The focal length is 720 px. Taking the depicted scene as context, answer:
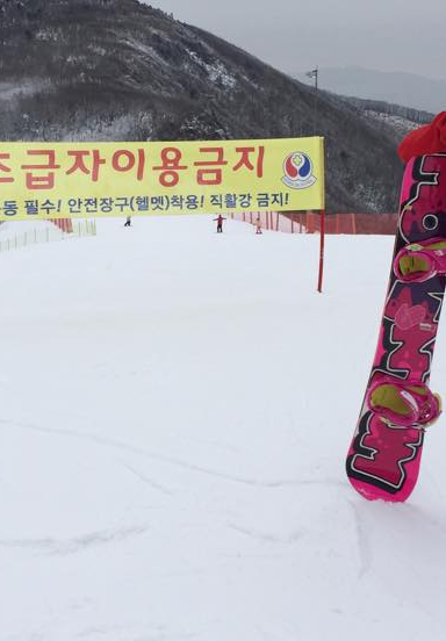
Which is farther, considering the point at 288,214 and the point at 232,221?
the point at 288,214

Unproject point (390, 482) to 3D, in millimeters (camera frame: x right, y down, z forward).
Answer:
(808, 775, 3470)

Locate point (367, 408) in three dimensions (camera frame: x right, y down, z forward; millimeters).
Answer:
(699, 421, 3473)

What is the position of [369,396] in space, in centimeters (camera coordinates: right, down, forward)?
(71, 36, 345)

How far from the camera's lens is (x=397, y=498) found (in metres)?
3.46

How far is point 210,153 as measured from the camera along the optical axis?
8141 mm

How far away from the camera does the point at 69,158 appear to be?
780 cm

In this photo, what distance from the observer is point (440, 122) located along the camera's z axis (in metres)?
3.18

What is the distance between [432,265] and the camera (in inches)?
125

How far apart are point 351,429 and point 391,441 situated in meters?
1.00

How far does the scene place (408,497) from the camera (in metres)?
3.50

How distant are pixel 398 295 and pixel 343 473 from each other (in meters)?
1.03

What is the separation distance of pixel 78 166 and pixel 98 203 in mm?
448

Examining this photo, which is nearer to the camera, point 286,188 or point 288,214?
point 286,188

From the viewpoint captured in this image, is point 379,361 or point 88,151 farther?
point 88,151

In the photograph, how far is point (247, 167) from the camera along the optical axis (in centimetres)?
827

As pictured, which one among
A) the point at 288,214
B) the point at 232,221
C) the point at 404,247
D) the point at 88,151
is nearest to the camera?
the point at 404,247

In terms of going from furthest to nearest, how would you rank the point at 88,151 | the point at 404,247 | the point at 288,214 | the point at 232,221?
the point at 288,214
the point at 232,221
the point at 88,151
the point at 404,247

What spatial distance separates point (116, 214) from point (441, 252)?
17.4ft

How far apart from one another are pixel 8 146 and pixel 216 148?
7.38ft

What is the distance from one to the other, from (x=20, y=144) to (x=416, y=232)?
566 cm

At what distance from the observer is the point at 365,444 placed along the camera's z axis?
11.6 feet

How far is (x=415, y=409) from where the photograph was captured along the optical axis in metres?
3.30
